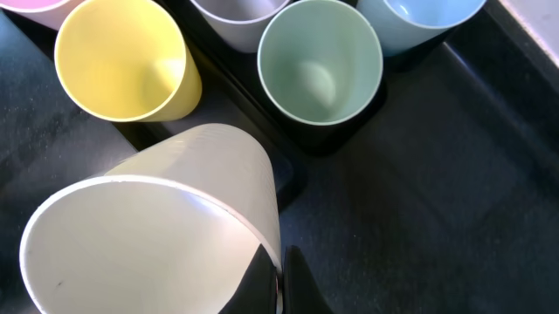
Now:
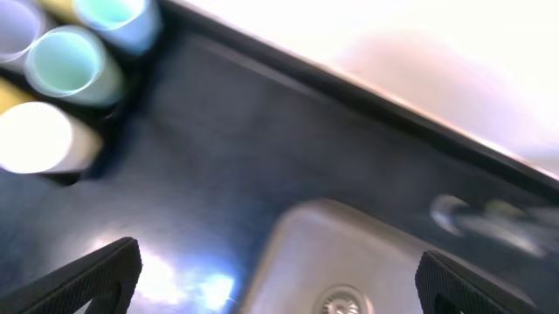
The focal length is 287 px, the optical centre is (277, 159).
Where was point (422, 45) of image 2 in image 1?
out of view
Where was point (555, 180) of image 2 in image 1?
out of view
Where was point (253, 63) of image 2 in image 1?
[534, 134]
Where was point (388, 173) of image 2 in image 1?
out of view
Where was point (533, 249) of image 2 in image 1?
out of view
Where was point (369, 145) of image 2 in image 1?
out of view
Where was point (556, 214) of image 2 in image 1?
out of view
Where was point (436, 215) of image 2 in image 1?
out of view
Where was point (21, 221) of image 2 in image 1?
hidden
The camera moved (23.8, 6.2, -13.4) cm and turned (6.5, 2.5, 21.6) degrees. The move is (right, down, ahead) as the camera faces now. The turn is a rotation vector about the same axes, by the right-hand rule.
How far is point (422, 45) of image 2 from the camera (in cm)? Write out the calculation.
In image 1: out of view, so can't triangulate
Depth by eye ≈ 27.7 cm
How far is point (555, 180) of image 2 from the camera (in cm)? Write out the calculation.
In image 1: out of view, so can't triangulate
Depth by eye ≈ 39.8 cm
